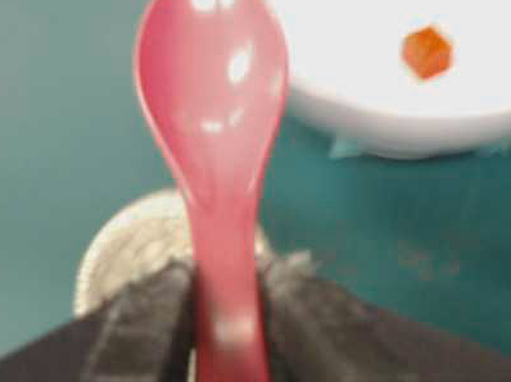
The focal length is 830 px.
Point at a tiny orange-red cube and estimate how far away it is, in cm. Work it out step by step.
Pixel: (428, 53)
Edges: (412, 34), (443, 71)
Span in the image = sqrt((443 - 412)**2 + (71 - 34)**2) = 48 px
Real span ~ 1.9 cm
Distance from the camera = focal length * real span / span in the image = 830 * 1.9 / 48 = 32.9 cm
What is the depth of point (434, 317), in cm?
27.8
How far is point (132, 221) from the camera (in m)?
0.279
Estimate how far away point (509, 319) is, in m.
0.275
